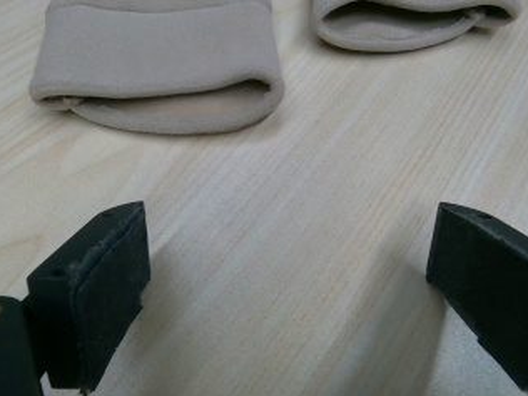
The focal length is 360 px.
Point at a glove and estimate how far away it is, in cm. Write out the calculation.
Position in the image: (157, 66)
Endpoints: (37, 66), (279, 66)
Apparent size = 279 - 37 = 242 px
Physical size ≈ 8.8 cm
Distance from the camera = focal length * physical size / apparent size = 360 * 8.8 / 242 = 13.1 cm
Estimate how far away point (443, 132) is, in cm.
12.9
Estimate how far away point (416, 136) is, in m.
0.129
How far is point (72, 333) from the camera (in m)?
0.060
